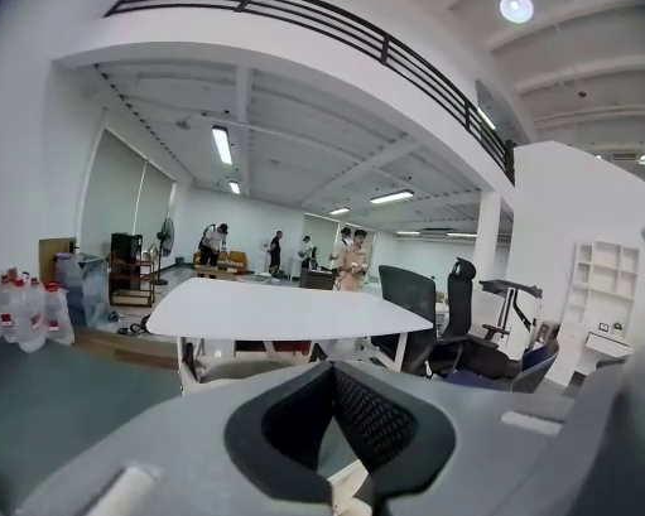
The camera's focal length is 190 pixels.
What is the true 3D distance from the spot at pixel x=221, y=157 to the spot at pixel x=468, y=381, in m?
approximately 3.89 metres
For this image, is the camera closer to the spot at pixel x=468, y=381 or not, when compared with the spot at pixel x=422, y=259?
yes
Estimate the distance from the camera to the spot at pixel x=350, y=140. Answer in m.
approximately 2.43 metres
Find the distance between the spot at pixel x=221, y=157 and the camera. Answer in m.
approximately 2.71 metres
